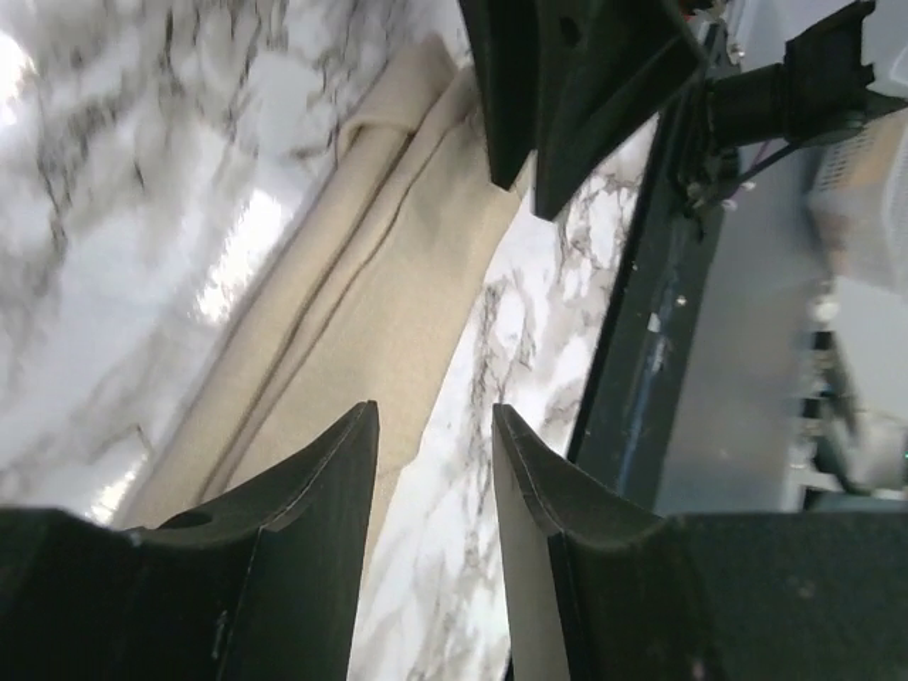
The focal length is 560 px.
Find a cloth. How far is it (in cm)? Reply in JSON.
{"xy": [358, 318], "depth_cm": 22.8}
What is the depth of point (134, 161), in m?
0.182
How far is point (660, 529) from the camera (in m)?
0.033
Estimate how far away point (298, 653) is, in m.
0.073
